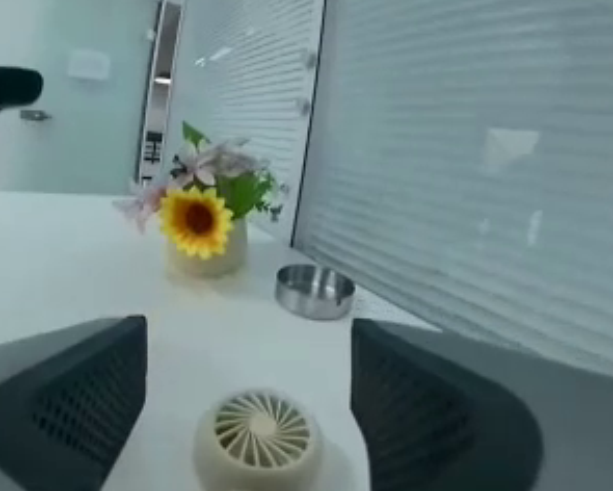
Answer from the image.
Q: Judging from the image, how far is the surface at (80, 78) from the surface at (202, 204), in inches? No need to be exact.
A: approx. 84 in
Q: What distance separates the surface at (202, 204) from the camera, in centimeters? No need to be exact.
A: approx. 36 cm
